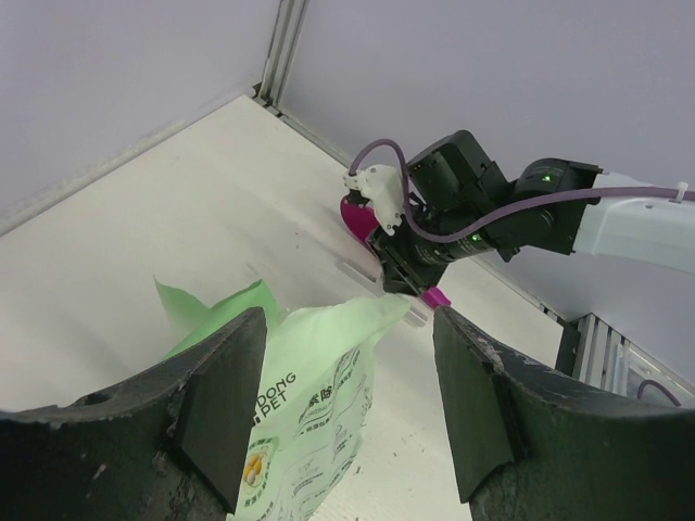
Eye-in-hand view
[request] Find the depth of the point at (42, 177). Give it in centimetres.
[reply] Roughly 48.3 centimetres.
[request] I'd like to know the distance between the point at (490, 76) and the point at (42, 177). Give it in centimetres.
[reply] Roughly 59.5 centimetres.
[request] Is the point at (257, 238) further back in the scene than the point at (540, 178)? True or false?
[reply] True.
